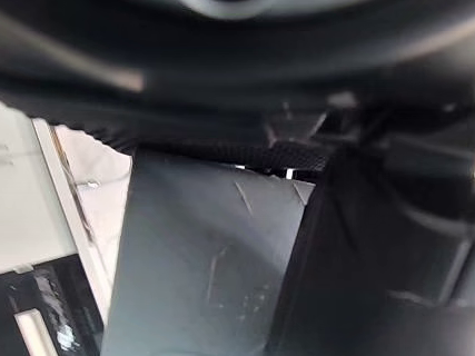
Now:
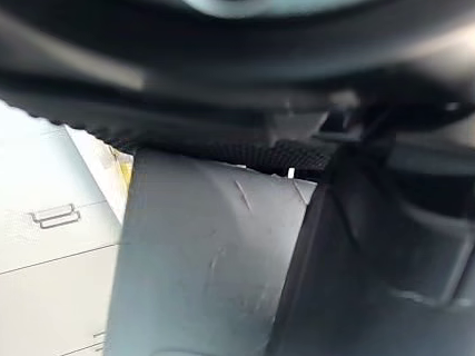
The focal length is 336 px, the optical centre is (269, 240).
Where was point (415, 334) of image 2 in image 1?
moved
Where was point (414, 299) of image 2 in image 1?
on the gripper
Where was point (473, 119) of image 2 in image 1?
moved
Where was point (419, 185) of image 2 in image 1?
on the gripper
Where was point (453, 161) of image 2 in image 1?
on the gripper
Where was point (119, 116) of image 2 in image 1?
on the gripper
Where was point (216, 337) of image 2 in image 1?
moved
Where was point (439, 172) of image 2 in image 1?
on the gripper
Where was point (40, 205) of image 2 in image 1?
out of view
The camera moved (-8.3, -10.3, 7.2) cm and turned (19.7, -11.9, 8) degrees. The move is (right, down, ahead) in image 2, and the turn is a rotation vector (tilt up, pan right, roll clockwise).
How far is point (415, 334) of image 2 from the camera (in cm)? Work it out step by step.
Same point in image 1: it moved, so can't triangulate
Depth by eye ≈ 6.4 cm
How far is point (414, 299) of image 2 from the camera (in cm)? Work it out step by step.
Same point in image 1: it moves with the camera, so can't triangulate
Depth by eye ≈ 6.2 cm
